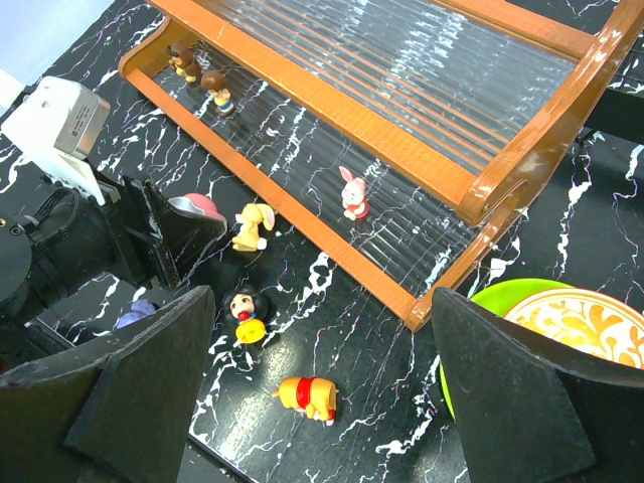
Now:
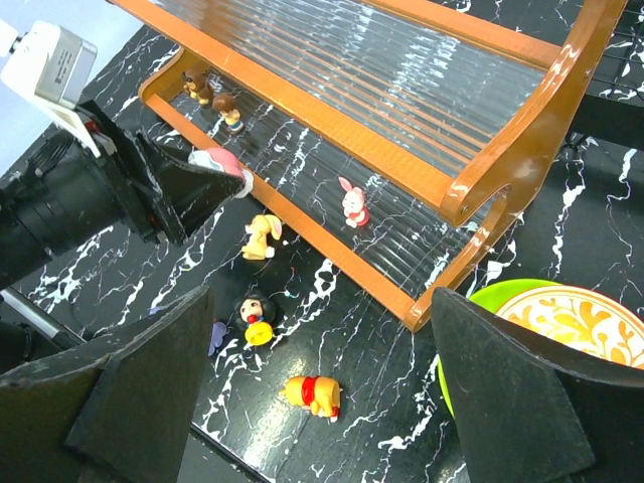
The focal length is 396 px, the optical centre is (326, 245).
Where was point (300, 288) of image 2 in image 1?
[294, 282]
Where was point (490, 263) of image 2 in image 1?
[493, 260]
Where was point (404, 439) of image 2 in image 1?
[402, 443]
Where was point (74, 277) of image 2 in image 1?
hidden
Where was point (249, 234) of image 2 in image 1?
[239, 224]
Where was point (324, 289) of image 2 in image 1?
[319, 284]
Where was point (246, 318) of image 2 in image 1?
[236, 314]
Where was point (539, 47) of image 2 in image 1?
[566, 33]
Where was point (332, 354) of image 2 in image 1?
[328, 353]
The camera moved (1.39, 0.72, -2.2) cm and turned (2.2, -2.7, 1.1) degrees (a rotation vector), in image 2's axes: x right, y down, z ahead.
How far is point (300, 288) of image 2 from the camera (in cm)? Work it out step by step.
In image 1: (294, 282)
Lens distortion: small
With the camera's turn undone = (294, 282) rotated by (-2.2, 2.7, -1.1) degrees = (313, 298)
Shift in x = 313 − 300 = 13 px
Pixels from centre = 313 − 326 = -13 px
Depth = (focal length × move right − pixels from centre × move ahead) / shift = (396 × 1.39 − (-13) × (-2.2)) / 13 = (550.44 − 28.6) / 13 = 521.84 / 13 = 40.1 cm
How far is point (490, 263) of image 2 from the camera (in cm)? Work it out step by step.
In image 1: (493, 260)
Lens distortion: small
With the camera's turn undone = (493, 260) rotated by (-2.2, 2.7, -1.1) degrees = (516, 272)
Shift in x = 516 − 490 = 26 px
Pixels from centre = 516 − 326 = 190 px
Depth = (focal length × move right − pixels from centre × move ahead) / shift = (396 × 1.39 − 190 × (-2.2)) / 26 = (550.44 − (-418)) / 26 = 968.44 / 26 = 37.2 cm
